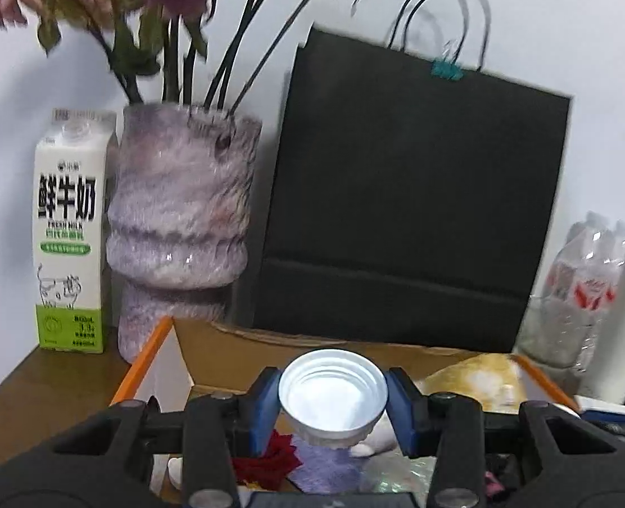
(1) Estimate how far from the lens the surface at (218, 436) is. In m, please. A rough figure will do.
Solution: 0.08
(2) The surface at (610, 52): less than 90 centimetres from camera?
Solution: yes
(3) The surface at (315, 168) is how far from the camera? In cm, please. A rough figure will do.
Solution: 34
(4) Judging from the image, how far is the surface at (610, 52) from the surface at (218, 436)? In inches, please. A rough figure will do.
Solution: 25
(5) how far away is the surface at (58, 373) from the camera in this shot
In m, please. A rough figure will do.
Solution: 0.33
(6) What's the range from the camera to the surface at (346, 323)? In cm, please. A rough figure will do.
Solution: 37
